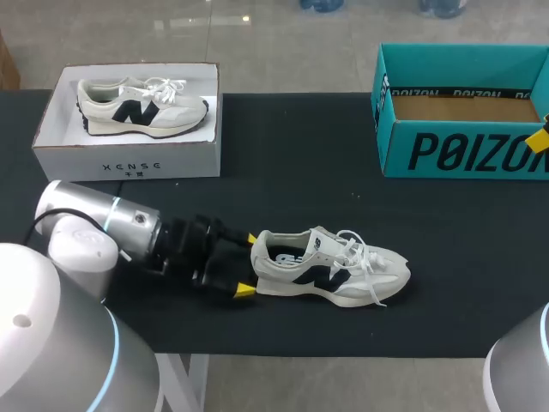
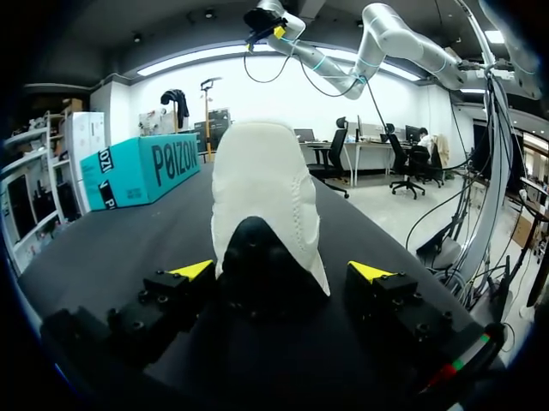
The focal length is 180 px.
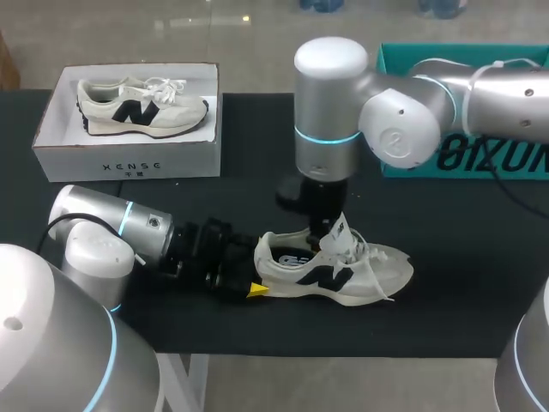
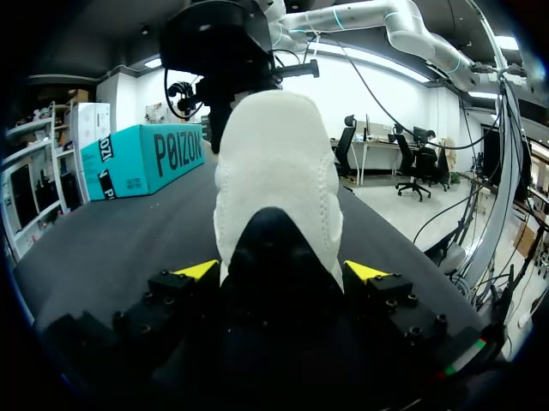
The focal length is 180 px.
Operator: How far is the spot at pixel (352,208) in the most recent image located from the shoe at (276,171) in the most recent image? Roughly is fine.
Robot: 21 cm
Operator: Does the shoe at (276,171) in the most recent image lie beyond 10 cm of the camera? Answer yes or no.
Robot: No
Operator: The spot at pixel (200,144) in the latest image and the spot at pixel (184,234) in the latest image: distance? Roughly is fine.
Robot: 56 cm
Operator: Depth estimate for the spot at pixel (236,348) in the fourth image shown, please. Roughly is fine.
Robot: 7 cm
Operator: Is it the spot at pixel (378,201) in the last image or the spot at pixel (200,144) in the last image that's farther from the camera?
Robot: The spot at pixel (378,201) in the last image
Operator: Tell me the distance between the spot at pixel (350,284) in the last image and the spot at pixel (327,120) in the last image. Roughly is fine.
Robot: 341 cm
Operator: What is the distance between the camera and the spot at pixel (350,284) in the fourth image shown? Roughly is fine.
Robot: 9 cm
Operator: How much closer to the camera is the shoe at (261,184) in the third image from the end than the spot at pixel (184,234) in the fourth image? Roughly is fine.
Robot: 10 cm
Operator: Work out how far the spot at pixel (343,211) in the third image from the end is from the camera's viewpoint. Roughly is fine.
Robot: 27 cm
